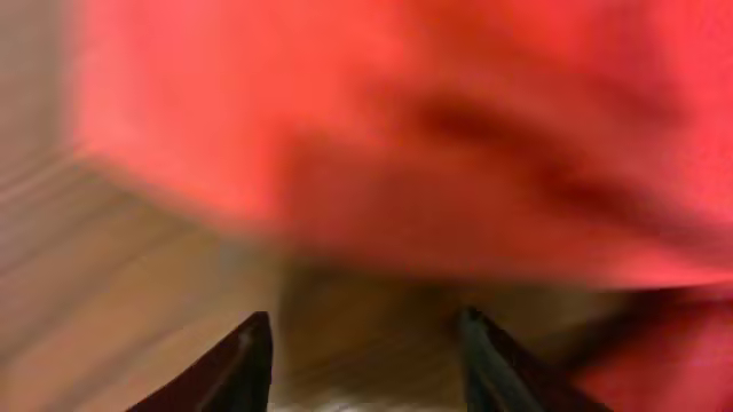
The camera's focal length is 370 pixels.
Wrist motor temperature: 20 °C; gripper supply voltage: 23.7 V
How far does the hand have to reach forward to get level with the point located at (400, 126)? [millimeters] No need to be exact. Reply in plain English. Answer: 31 millimetres more.
In the camera on the hand, the point located at (400, 126) is how much up or down from the gripper center line? [millimeters] No need to be exact. Reply in plain English. Answer: That's 48 millimetres up, gripper frame.
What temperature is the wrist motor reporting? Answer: The wrist motor is reporting 20 °C.
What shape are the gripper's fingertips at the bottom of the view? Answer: Narrow and tapering upward
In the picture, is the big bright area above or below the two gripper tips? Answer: Above
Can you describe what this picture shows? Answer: It is a very blurry close-up of something bright red above a brown, streaky surface, with two dark gripper tips at the bottom edge.
How far left/right must the TCP travel to sit in line with the point located at (400, 126)? [millimeters] No need to be exact. Reply in plain English. Answer: About 10 millimetres to the right.
